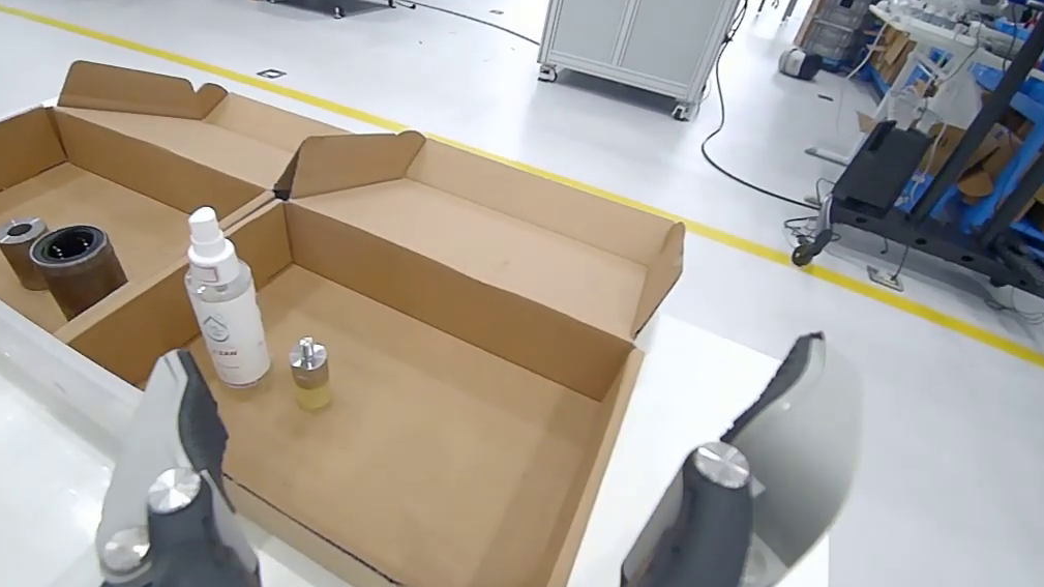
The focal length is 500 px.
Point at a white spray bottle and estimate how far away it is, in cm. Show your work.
Location: (226, 310)
Edges: (192, 307), (254, 288)
Size in pixels = √((254 - 192)² + (307 - 288)²) = 65 px
Real size ≈ 3.9 cm
Distance from the camera = focal length × real size / size in pixels = 500 × 3.9 / 65 = 30.0 cm
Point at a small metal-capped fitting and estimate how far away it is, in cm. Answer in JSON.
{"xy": [308, 376], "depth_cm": 33.5}
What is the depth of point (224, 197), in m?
0.467
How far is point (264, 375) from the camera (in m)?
0.375
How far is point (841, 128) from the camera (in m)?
2.645
